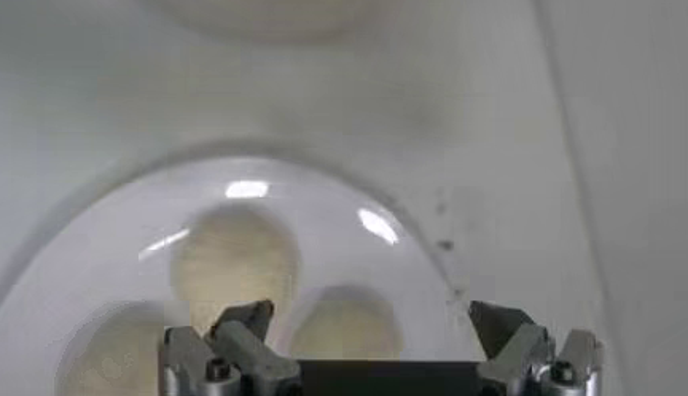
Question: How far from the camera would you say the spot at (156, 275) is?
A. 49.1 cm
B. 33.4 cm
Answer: B

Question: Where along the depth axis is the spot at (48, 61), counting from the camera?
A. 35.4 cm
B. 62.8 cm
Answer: A

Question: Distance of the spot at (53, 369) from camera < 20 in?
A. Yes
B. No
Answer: A

